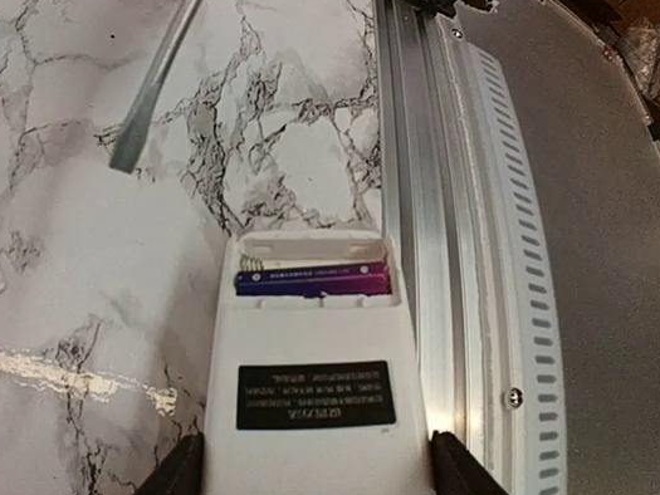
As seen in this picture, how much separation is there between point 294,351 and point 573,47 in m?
0.592

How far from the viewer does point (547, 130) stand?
0.319 m

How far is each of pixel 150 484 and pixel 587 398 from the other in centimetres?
25.2

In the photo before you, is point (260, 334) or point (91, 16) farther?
point (91, 16)

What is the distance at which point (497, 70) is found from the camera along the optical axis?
31.9 cm

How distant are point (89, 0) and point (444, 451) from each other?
9.89 inches

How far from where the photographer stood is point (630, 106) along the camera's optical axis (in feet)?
1.662

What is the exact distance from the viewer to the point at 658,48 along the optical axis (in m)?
1.261

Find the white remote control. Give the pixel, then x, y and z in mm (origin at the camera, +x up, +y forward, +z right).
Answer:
[319, 408], at (-37, 93, -2)

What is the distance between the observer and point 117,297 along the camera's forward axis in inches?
5.35

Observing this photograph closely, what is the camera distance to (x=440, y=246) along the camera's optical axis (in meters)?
0.211

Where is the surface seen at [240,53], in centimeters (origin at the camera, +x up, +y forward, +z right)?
(10.2, 20.4, -4.6)

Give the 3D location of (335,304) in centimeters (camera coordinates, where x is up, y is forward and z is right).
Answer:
(-1.5, 11.4, 0.1)

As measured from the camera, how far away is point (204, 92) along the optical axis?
0.185 m

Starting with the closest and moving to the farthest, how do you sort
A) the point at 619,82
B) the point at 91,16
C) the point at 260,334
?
1. the point at 260,334
2. the point at 91,16
3. the point at 619,82

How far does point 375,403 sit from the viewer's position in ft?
0.311

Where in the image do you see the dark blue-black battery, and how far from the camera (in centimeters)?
(313, 282), 12.0 centimeters

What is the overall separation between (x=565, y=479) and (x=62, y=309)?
257 millimetres

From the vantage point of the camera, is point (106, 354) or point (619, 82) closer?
point (106, 354)
